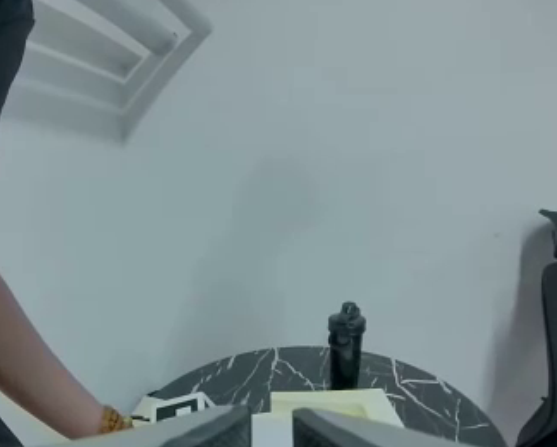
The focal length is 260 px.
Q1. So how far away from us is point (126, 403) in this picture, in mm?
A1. ~976 mm

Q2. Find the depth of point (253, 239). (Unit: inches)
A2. ~39.8 in

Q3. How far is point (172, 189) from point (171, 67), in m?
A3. ~0.583 m

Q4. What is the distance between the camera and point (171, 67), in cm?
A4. ~111.7 cm

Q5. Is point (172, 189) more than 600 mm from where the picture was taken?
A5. Yes

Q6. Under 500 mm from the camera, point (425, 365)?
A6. No

